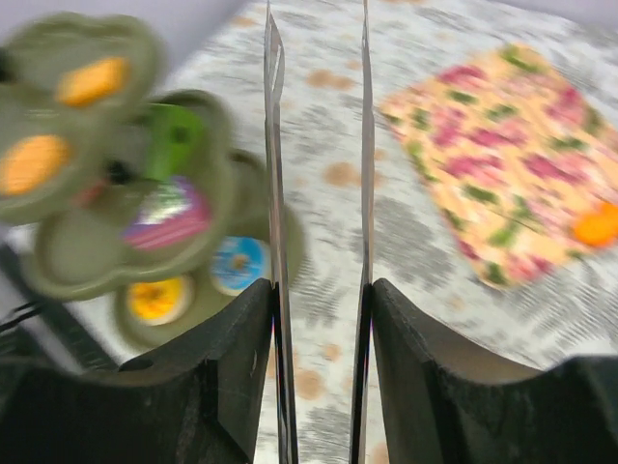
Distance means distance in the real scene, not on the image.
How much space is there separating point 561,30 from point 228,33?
20.55 inches

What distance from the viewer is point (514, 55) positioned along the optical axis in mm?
544

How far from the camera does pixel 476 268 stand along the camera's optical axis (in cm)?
42.4

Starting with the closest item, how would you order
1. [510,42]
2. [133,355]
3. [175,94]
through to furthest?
[175,94] < [133,355] < [510,42]

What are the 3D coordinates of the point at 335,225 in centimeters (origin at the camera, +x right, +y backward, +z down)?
(3.2, -49.5, -0.7)

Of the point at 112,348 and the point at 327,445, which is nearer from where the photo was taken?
the point at 327,445

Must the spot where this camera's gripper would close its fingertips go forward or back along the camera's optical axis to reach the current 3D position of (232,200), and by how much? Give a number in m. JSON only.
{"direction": "forward", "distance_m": 0.215}

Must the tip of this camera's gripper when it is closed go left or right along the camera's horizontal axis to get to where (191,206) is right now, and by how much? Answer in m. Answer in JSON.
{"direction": "left", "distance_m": 0.100}

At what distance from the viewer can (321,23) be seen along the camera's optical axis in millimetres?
683

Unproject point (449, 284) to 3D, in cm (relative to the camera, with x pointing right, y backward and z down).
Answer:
(14.6, -42.7, 5.5)

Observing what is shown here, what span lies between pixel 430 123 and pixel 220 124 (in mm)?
268

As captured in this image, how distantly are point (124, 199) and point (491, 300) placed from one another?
372mm

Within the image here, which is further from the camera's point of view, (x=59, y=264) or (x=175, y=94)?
(x=175, y=94)

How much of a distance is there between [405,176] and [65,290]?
0.375m

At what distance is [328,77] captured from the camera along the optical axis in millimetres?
617

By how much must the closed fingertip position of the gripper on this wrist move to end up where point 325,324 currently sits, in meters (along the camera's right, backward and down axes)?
(0.014, -0.292, 0.078)

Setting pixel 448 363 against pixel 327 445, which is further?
pixel 327 445

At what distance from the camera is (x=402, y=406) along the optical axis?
8.9cm

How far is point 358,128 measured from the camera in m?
0.557

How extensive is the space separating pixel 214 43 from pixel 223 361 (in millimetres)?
753

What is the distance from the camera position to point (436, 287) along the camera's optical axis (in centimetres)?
42.8

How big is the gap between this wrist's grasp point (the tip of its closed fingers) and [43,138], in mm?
246

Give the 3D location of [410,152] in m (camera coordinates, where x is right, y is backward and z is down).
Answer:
(0.126, -0.513, -0.098)

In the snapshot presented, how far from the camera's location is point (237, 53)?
702mm

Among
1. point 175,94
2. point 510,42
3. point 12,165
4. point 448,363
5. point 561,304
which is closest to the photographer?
point 448,363

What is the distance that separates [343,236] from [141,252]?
0.727 ft

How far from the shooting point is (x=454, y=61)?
0.570 m
